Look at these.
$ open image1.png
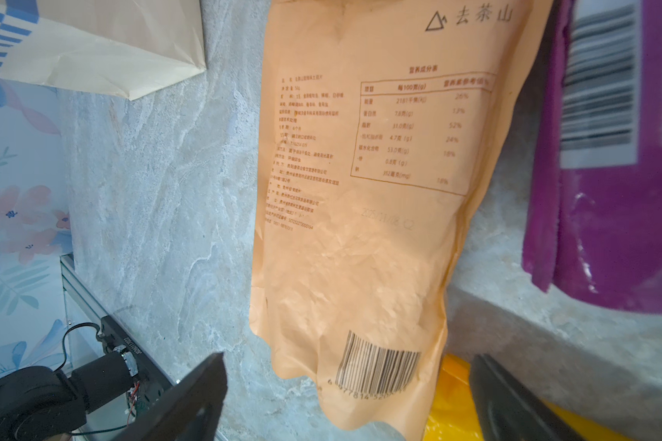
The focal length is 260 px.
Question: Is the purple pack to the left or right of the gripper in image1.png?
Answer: right

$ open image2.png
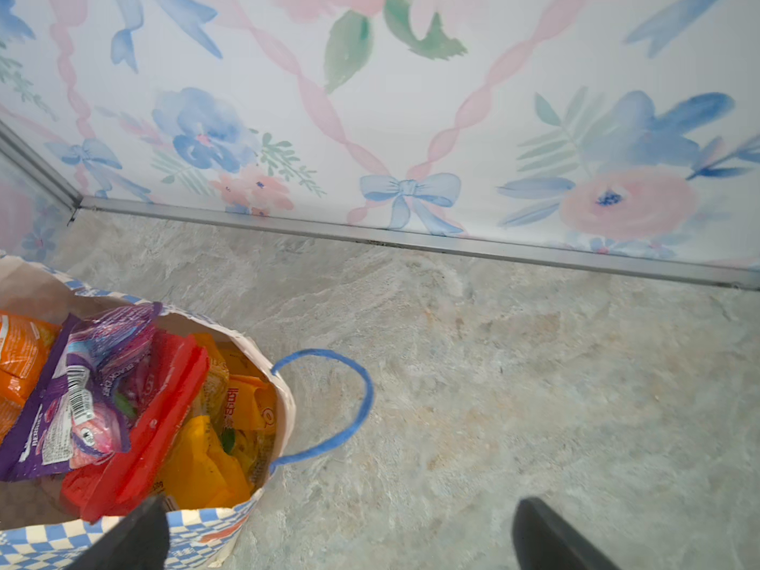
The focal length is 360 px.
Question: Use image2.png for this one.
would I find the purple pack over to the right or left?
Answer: left

